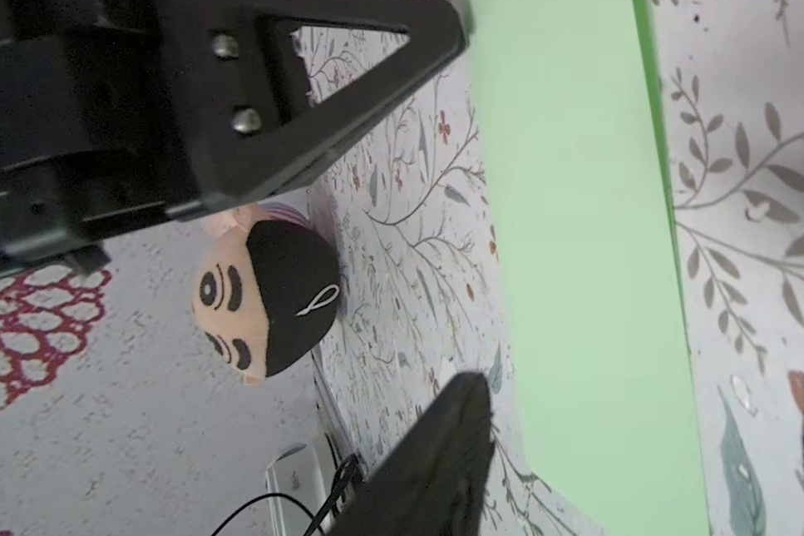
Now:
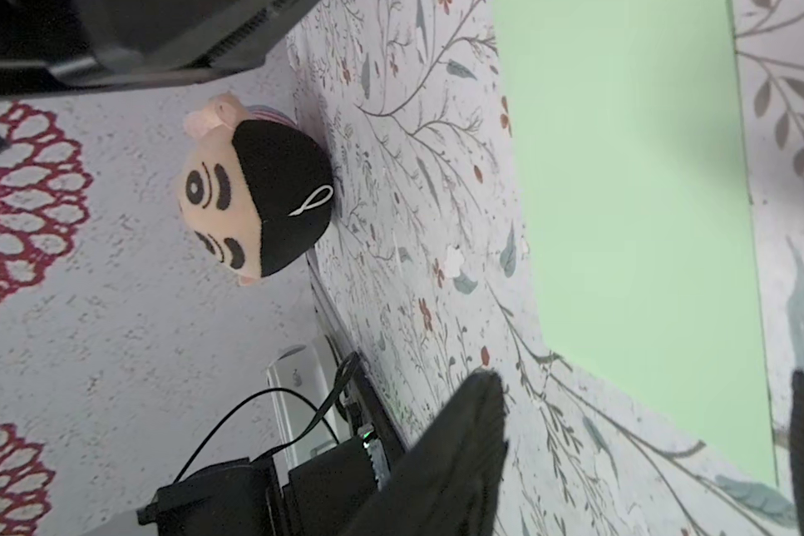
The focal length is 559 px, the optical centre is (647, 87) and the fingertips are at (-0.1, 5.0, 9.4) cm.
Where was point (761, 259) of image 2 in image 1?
[699, 403]
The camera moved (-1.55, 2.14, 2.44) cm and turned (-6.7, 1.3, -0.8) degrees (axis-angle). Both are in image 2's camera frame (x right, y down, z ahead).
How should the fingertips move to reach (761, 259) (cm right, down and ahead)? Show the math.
Same point in image 1: (699, 403)
Lens distortion: small
Without the rotation = (699, 403) rotated by (6.7, -1.3, 0.8) degrees = (680, 322)
Parallax in x = 680 - 761 = -81 px
Pixels from centre = 680 - 647 = 33 px
Depth = (focal length * move right - pixels from centre * move ahead) / parallax = (559 * (-1.55) - 33 * 2.44) / (-81) = (-866.45 - 80.52) / (-81) = -946.97 / (-81) = 11.7 cm
Right of the camera ~ 2.4 cm
Down from the camera ~ 3.4 cm
From the fingertips = (right, down, depth) - fingertips = (2.4, 3.4, 11.7) - (-0.1, 5.0, 9.4) = (2.5, -1.6, 2.3) cm
Between the fingers? no
